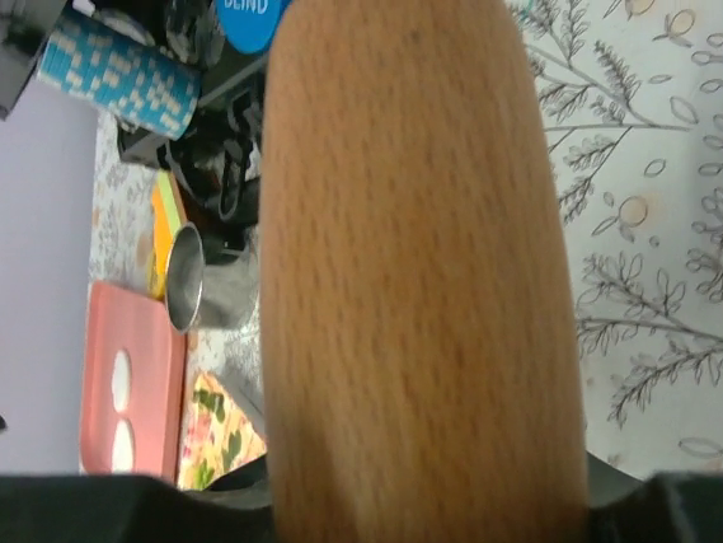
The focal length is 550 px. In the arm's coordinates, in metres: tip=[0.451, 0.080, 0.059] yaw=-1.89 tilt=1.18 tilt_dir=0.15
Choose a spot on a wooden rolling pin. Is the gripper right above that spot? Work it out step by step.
Wooden rolling pin: pixel (428, 467)
Where the gripper would land: (545, 375)
Gap right in the picture ≈ 0.067 m (measured parallel to the ground, though from here the point appears left of the landing spot)
Gap up in the picture ≈ -0.006 m
Picture right, in the arm's axes = (cos(yaw), sin(yaw)) = (cos(-1.89), sin(-1.89)) = (-0.314, -0.949)
Picture up, in the arm's axes = (-sin(yaw), cos(yaw)) = (0.949, -0.314)
Move = gap right × picture right + gap up × picture up = 0.067 × (-0.314, -0.949) + (-0.006) × (0.949, -0.314) = (-0.027, -0.062) m
New position = tip + move = (0.451, 0.080) + (-0.027, -0.062) = (0.424, 0.018) m
Length of the move = √((-0.027)² + (-0.062)²) = 0.068 m
Lined up (within 0.02 m)? 0.068 ≥ 0.02, so no
